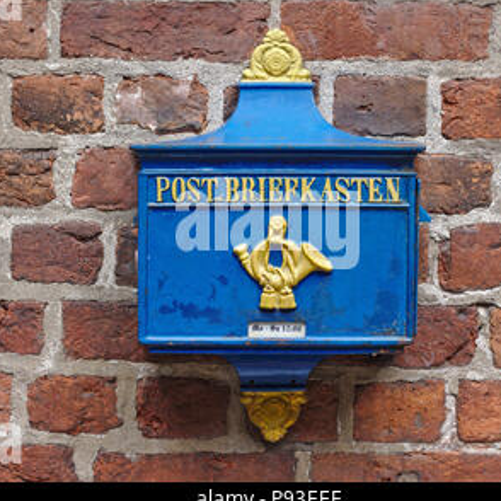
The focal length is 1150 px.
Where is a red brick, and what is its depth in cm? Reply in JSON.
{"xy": [162, 29], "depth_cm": 140.1}
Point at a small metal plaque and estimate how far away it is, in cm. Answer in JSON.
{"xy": [276, 331], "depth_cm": 129.7}
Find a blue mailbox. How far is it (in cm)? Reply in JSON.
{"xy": [276, 241], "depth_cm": 128.6}
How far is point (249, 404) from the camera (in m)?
1.411
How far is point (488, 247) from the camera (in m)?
1.412
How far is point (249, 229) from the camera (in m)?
1.290
